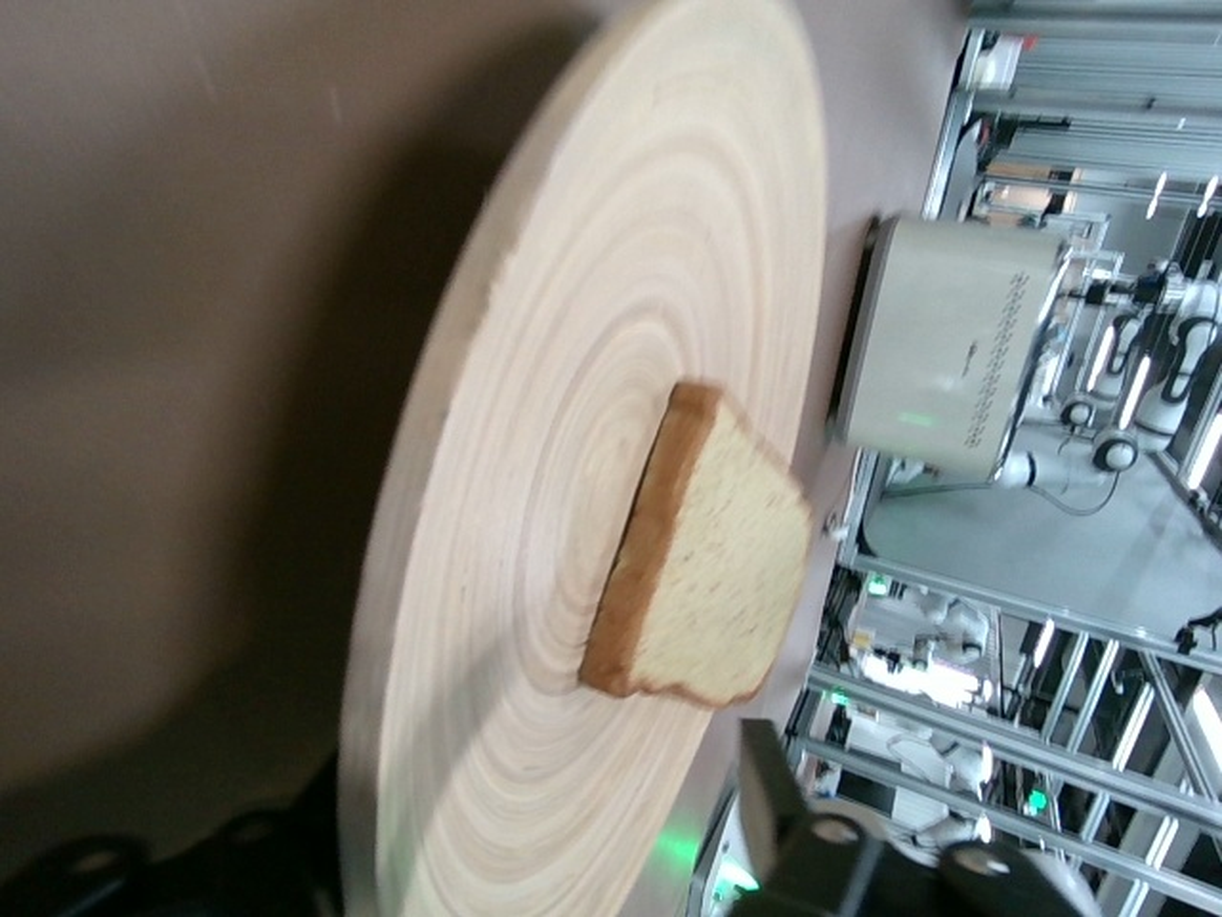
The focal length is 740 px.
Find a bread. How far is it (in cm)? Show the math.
Position in the image: (711, 554)
Edge pixels: (666, 694), (755, 434)
Span in pixels = sqrt((755 - 666)^2 + (694 - 434)^2) = 275 px
Actual span ≈ 10.1 cm
Distance = focal length * actual span / span in pixels = 740 * 10.1 / 275 = 27.2 cm
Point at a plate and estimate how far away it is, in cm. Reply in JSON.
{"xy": [573, 478], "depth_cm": 20.9}
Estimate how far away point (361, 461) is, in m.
0.15
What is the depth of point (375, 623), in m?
0.10
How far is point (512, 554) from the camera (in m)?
0.18
